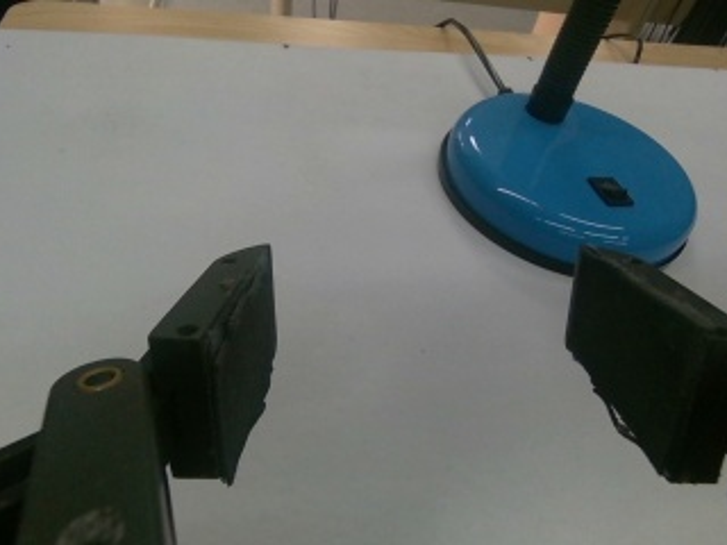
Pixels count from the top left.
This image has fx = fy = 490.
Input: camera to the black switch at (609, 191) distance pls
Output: 9.5 inches
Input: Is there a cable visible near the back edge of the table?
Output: Yes, a cable runs over the back edge of the table.
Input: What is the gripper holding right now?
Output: The gripper isn't holding anything; its jaws are open and empty.
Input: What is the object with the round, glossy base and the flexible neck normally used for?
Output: It looks like a desk lamp, which is normally used to light up a work area.
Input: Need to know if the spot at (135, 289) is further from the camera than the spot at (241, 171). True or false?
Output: False
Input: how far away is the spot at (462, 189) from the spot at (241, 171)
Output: 4.5 inches
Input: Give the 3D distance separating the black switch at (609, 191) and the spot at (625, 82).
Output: 8.8 inches
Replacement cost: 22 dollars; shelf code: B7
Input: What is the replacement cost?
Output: 22 dollars
